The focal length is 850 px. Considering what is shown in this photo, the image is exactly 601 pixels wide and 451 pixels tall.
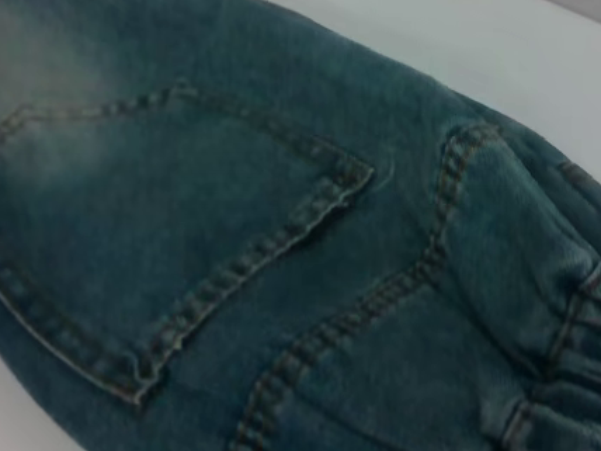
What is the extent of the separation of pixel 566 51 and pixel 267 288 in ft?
0.534

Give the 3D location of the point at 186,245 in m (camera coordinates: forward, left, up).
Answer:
(0.299, 0.039, -0.007)

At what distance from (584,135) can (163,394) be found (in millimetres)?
181

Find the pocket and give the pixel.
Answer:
[146,235]

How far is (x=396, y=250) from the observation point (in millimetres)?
290

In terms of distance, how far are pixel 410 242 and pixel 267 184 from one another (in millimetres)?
57

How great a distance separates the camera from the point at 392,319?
0.274 meters

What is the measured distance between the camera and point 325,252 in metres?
0.294

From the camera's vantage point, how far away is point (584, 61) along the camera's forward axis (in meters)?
0.340

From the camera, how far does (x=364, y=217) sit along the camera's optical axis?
29.9cm

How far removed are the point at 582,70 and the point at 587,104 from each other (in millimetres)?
18

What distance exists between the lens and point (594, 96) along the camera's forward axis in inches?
12.99

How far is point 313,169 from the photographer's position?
0.309 metres

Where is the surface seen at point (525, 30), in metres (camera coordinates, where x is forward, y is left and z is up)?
(0.353, -0.095, 0.083)

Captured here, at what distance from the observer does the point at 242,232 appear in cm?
29.9
